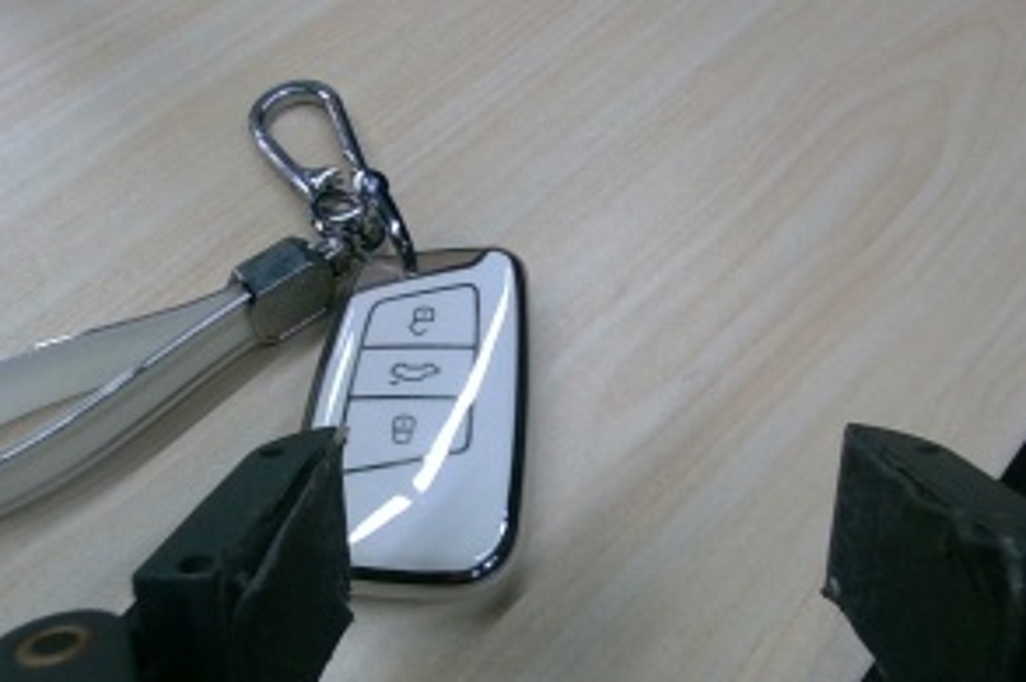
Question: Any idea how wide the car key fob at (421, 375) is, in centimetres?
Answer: About 3.7 cm.

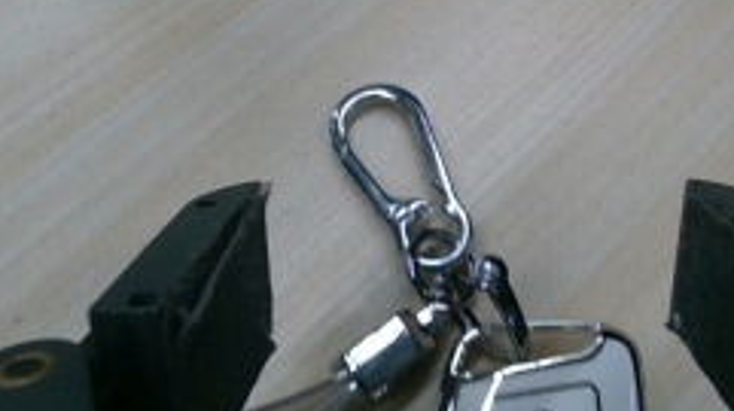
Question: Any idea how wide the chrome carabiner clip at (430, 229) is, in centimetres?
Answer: About 1.6 cm.

